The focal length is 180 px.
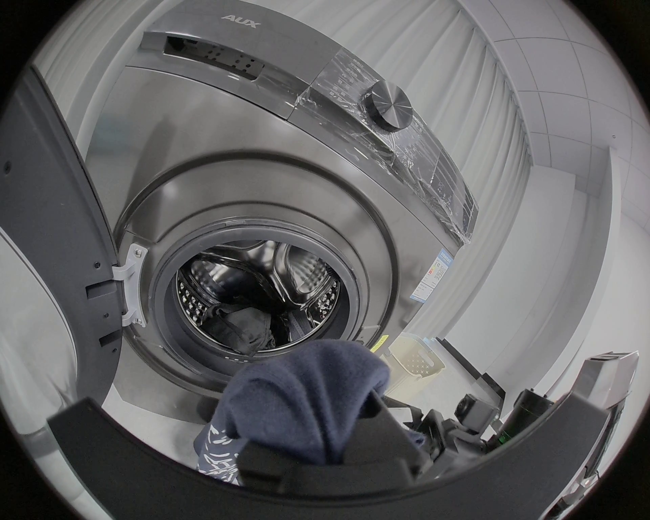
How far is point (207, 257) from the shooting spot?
1.436 ft

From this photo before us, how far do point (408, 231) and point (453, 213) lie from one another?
99mm

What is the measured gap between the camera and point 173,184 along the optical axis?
13.2 cm

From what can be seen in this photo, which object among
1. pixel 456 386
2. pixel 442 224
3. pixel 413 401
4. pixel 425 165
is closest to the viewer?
pixel 425 165

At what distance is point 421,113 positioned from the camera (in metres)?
0.664

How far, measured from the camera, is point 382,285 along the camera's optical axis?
27.6cm

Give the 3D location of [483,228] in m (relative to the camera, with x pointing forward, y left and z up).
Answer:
(1.236, -1.442, 0.285)

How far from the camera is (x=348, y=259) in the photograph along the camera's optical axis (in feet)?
0.770

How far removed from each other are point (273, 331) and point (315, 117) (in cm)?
44.4

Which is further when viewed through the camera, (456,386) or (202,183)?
(456,386)

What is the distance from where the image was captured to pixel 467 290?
1637 mm

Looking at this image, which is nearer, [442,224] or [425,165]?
[425,165]

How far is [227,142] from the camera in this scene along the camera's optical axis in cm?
13.0

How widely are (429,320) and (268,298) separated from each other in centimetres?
169.7

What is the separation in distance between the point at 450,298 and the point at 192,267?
80.02 inches

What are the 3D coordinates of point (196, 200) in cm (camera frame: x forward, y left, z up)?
(14.9, 13.0, 6.0)

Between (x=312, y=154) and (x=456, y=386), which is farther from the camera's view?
(x=456, y=386)

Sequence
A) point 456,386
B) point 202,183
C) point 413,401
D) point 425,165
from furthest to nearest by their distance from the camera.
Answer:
point 456,386 → point 413,401 → point 425,165 → point 202,183

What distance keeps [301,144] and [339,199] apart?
2.84 inches

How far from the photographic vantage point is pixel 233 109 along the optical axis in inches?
4.58

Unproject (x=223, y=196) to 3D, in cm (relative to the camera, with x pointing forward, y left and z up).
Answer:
(15.7, 10.3, 6.4)

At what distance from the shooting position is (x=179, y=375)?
0.231m

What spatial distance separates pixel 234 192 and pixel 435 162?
0.257 meters
